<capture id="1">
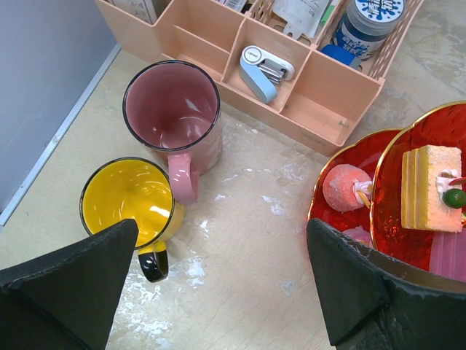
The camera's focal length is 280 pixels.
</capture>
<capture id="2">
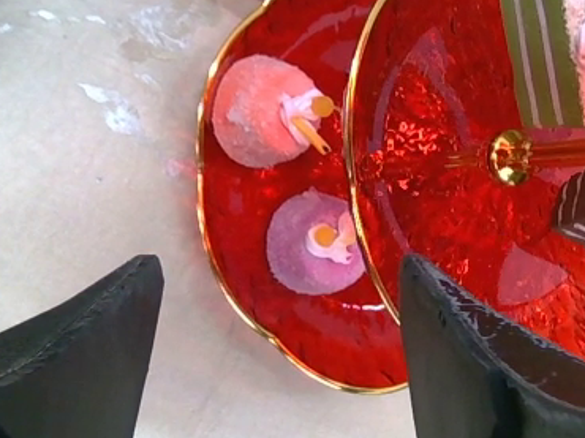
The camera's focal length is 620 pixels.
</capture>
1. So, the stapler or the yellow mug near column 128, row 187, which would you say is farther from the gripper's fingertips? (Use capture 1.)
The stapler.
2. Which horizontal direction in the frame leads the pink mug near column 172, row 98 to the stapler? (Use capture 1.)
Right.
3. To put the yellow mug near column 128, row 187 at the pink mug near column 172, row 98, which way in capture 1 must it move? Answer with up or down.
Up.
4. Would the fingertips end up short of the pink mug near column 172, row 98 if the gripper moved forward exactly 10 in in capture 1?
No.
